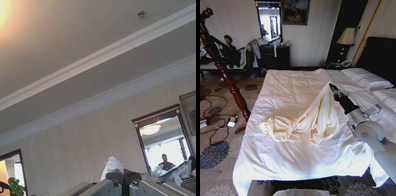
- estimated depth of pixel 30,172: 459 centimeters
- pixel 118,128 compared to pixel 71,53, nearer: pixel 71,53
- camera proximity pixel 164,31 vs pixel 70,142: pixel 164,31
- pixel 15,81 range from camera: 334 centimeters
